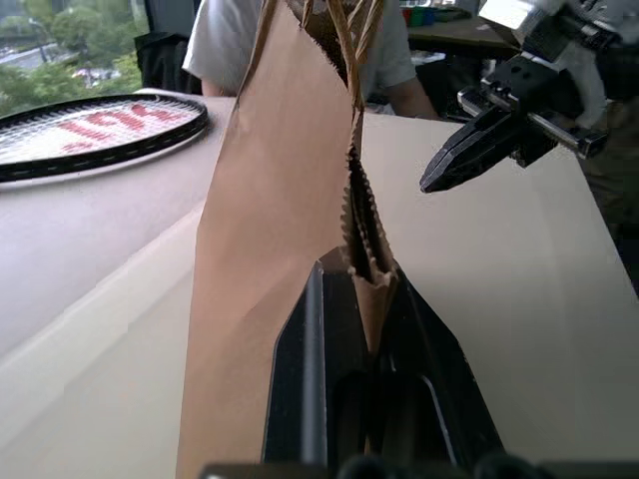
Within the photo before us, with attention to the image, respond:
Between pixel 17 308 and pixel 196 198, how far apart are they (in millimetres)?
165

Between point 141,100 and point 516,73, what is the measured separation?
1.762 ft

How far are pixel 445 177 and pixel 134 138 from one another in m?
0.375

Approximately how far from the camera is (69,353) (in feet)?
0.688

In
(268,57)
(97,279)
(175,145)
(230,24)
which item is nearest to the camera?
(268,57)

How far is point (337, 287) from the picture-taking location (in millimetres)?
72

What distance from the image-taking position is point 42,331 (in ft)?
0.728

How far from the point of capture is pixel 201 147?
476 millimetres

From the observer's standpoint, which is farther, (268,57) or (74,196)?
(74,196)

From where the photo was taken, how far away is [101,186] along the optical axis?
14.85 inches

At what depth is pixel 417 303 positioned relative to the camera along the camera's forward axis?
0.232ft

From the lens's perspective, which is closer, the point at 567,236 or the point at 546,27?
the point at 546,27

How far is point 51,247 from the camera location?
29.1 cm

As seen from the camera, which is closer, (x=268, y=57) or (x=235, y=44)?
(x=268, y=57)

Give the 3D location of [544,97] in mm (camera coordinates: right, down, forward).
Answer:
(124, -80, 216)

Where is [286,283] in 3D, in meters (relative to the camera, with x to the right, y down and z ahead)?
(-0.010, 0.012, 0.118)

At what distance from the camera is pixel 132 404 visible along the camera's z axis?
0.183 metres

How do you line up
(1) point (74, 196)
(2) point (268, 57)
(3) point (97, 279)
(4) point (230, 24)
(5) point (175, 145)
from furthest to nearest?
(4) point (230, 24)
(5) point (175, 145)
(1) point (74, 196)
(3) point (97, 279)
(2) point (268, 57)

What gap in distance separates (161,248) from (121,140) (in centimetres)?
22.3

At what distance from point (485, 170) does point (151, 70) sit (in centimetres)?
81.0

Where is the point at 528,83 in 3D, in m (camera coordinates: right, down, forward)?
(0.116, -0.088, 0.216)

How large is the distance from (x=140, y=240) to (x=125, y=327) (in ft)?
0.311

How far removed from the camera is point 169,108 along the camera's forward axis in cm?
58.7
